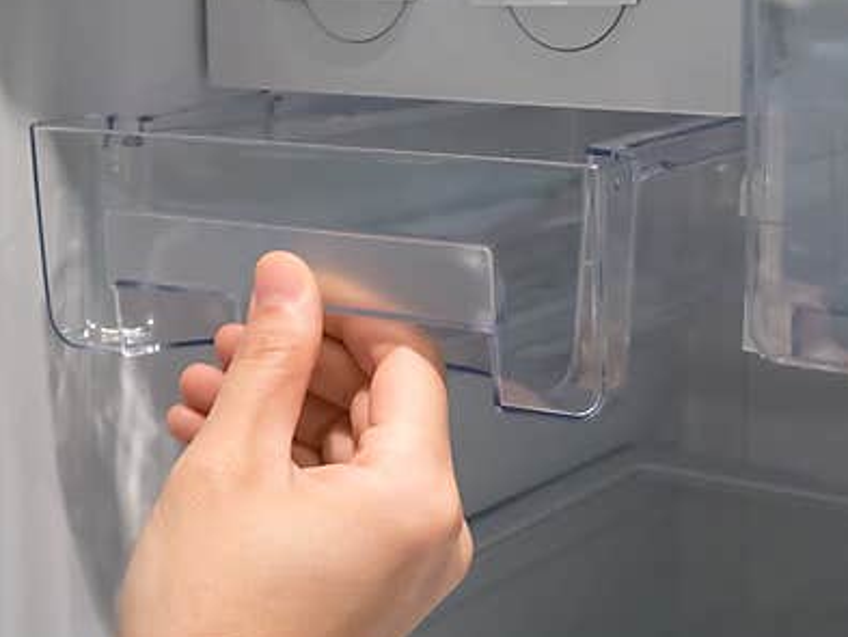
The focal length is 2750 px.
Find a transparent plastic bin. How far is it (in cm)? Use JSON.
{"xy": [395, 229], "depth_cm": 96.6}
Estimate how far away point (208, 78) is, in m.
1.00
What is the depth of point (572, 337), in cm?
90.5
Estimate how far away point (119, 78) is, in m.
0.97
